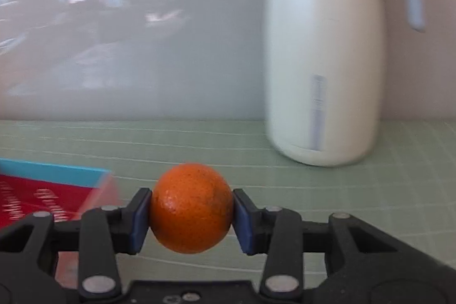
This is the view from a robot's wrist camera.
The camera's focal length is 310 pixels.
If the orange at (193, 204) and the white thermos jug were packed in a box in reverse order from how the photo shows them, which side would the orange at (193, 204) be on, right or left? Right.
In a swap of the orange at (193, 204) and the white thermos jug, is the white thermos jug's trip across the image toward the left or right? Left.
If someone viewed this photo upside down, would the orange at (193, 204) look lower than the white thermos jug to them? No.
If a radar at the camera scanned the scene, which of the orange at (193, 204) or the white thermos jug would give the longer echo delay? The white thermos jug.
